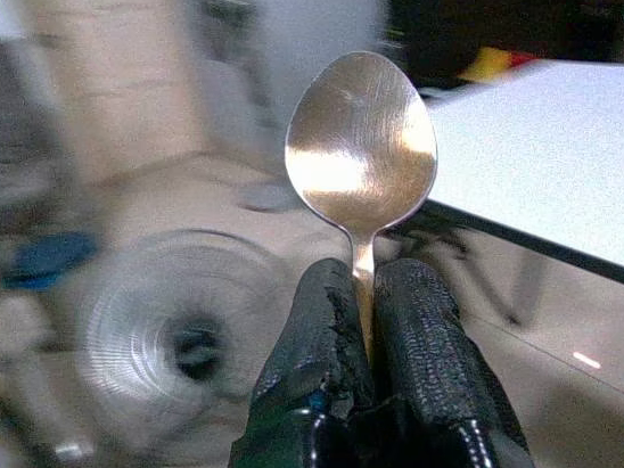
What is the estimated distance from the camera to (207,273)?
34.14 inches

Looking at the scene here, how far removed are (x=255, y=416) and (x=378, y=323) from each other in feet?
0.078

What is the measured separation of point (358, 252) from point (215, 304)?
0.782 m

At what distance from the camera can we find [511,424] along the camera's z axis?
2.48 inches

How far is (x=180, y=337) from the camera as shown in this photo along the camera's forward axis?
836 mm

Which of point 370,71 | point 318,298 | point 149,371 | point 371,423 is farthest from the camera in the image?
point 149,371

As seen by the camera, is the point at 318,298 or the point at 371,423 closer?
the point at 371,423

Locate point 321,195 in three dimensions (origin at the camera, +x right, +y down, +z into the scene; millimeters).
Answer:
(3, -10, 122)

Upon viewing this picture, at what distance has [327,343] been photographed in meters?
0.068

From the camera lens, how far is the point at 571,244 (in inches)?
14.54

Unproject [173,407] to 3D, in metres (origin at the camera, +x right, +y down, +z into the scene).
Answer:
(-0.239, 0.301, 0.814)

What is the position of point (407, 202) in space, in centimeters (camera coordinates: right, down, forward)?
(2.4, -0.8, 11.6)

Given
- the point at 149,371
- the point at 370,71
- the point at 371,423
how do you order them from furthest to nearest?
1. the point at 149,371
2. the point at 370,71
3. the point at 371,423

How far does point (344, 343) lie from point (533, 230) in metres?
0.374

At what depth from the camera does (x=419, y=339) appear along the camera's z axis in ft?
0.214

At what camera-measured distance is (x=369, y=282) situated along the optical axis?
0.289ft

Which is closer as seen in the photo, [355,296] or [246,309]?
[355,296]

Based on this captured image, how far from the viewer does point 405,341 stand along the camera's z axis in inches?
2.59

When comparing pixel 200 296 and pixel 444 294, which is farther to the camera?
pixel 200 296

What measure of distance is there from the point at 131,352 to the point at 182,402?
0.417 feet

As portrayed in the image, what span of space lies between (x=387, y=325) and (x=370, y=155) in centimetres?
5.7

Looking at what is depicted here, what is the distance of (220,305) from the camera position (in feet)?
2.828

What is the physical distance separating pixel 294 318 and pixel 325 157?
0.054m
